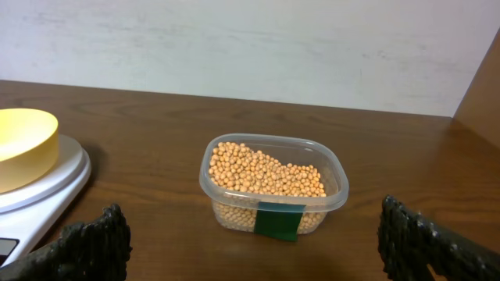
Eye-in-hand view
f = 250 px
- For the next grasp on the pale yellow bowl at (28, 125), shift left or shift right? Answer in a sentence.
- In this image, the pale yellow bowl sits on the gripper's left.
- what's the side-to-side gap from the fingers to the white scale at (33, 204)
Give it in inches. Answer in a sentence.
- The lateral offset of the white scale from the gripper fingertips is 9.0 inches to the left.
- What distance along the pointing axis separates the jaws from the pale yellow bowl? Give it in inches. Answer in a sentence.
- Depth-wise, along the approach, the pale yellow bowl lies in front of the fingers by 8.4 inches.
